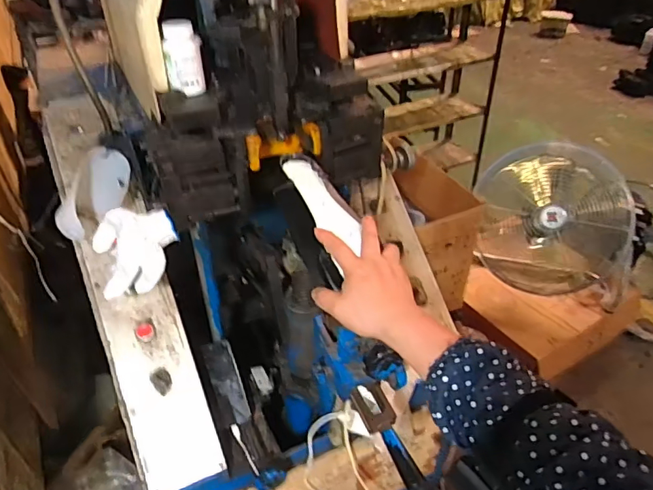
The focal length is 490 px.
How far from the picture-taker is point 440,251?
1.333 m

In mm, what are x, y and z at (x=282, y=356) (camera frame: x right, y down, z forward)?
(-96, 240, 1056)

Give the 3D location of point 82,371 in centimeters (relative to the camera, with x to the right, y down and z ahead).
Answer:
(-69.4, 36.1, 138.7)

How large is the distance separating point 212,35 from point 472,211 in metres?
0.822

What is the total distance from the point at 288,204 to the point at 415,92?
2.133m

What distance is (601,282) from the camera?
175.8 centimetres

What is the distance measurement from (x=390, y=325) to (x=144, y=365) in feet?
1.741

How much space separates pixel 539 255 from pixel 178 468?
1.351 meters

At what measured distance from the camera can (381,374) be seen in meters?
0.642

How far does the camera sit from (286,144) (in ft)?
2.570

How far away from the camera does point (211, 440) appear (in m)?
0.839

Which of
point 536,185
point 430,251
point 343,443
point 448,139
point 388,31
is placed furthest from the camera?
point 388,31

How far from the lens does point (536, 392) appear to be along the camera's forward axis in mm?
427

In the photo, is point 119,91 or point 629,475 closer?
point 629,475

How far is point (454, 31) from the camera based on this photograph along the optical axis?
2.256 metres

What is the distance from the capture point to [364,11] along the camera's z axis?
1.706m

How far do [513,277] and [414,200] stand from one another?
50.4 centimetres

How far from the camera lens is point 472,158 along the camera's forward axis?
7.381 ft

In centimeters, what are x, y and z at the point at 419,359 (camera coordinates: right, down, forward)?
(9.1, 11.3, 48.1)

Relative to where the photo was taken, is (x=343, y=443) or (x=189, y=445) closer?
(x=189, y=445)

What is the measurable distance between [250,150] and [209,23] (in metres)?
0.216

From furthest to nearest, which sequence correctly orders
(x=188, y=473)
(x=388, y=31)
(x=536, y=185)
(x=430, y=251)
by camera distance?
(x=388, y=31) > (x=536, y=185) > (x=430, y=251) > (x=188, y=473)

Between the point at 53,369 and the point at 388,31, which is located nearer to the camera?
the point at 53,369
